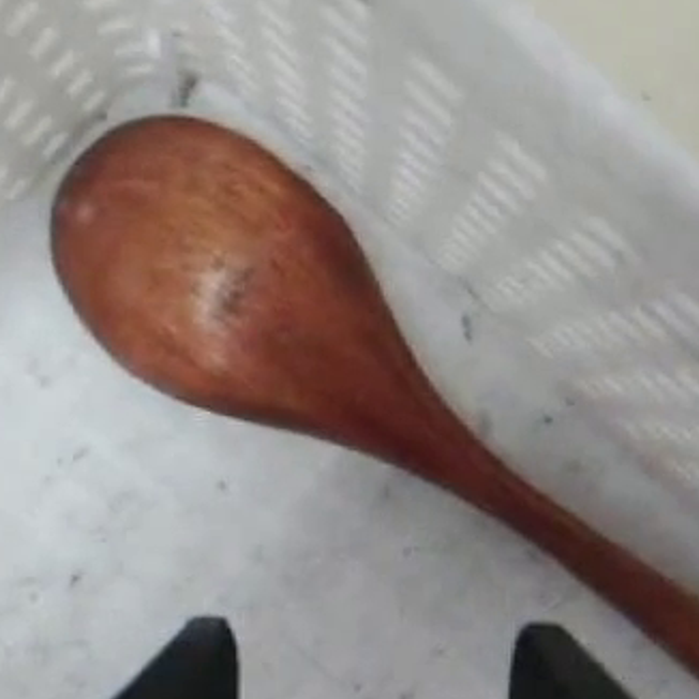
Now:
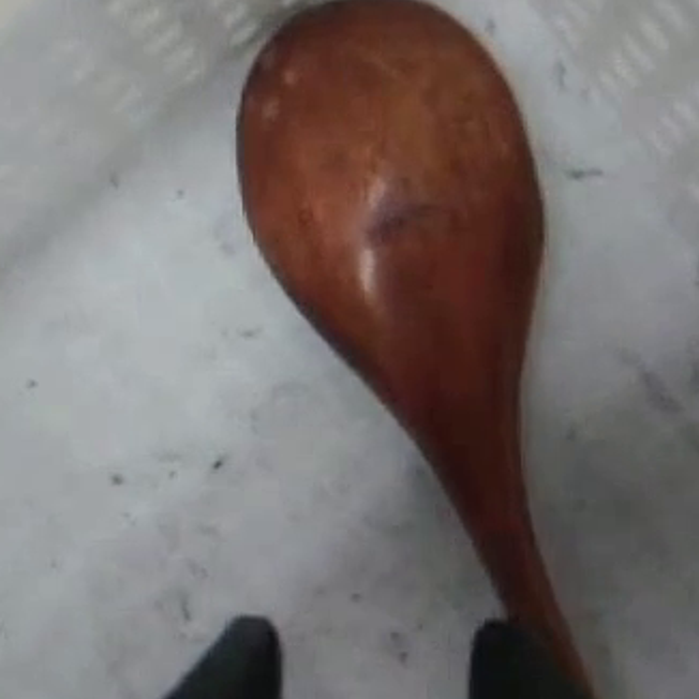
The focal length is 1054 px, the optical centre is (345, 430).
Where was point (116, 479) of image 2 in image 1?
out of view
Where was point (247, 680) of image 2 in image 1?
on the gripper
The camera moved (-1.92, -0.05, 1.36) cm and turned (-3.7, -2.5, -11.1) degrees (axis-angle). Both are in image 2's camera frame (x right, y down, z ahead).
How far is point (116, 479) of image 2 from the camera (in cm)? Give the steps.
Same point in image 1: out of view, so can't triangulate
Depth by eye ≈ 15.9 cm
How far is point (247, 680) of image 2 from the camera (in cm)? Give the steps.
Same point in image 1: it moves with the camera, so can't triangulate
Depth by eye ≈ 9.9 cm
